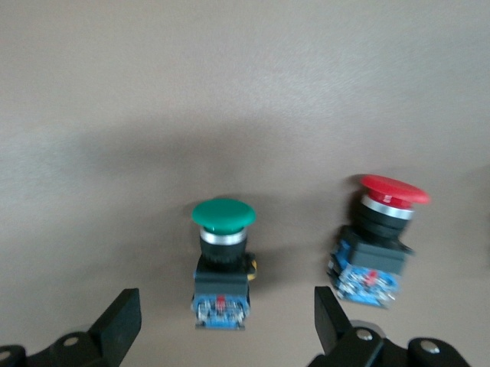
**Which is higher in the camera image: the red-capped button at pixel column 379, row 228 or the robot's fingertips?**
the red-capped button at pixel column 379, row 228

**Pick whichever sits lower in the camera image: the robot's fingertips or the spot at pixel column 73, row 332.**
the spot at pixel column 73, row 332

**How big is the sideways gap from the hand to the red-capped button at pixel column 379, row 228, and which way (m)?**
0.088 m to the right

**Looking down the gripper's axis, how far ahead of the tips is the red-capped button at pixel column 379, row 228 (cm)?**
approximately 1.2 cm

